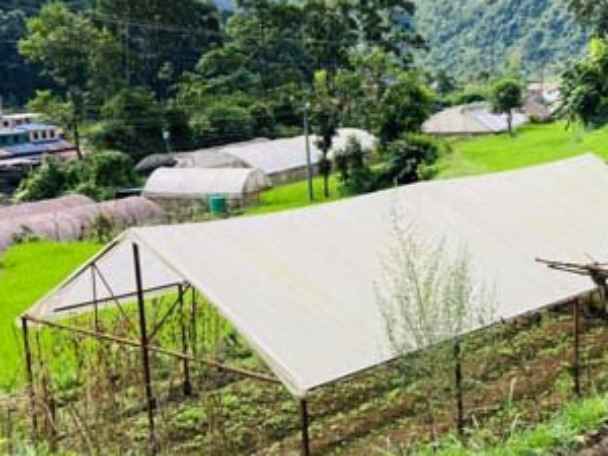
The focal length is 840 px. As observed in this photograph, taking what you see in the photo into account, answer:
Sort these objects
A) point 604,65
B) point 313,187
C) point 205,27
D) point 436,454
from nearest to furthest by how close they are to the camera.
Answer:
point 436,454, point 604,65, point 313,187, point 205,27

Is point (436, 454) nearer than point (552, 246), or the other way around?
point (436, 454)

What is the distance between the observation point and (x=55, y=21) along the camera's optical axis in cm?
3638

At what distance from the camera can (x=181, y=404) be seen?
7.53 metres

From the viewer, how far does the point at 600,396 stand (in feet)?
20.7

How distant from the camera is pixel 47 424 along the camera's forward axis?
21.2 ft

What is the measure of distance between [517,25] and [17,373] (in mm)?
62543

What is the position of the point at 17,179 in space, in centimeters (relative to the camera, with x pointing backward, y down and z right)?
(-3420, -185, -1097)

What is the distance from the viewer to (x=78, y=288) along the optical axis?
7.81 meters

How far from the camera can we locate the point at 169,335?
913 centimetres

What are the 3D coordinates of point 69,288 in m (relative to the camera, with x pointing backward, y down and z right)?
(-7.63, 0.54, -2.02)

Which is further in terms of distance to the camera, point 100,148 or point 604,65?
point 100,148

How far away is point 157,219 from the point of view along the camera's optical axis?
23082 mm

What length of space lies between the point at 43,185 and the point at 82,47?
10130 millimetres

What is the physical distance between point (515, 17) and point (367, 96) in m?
40.2

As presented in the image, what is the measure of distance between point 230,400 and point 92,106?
30.8 m

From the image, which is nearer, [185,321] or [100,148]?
[185,321]

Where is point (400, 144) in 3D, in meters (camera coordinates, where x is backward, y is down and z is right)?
(-23.01, -2.28, 2.66)

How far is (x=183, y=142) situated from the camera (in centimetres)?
3477

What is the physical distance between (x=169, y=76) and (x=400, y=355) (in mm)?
35324

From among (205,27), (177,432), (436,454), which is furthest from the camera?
(205,27)

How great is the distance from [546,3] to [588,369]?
6336 centimetres

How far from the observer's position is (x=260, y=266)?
663 cm
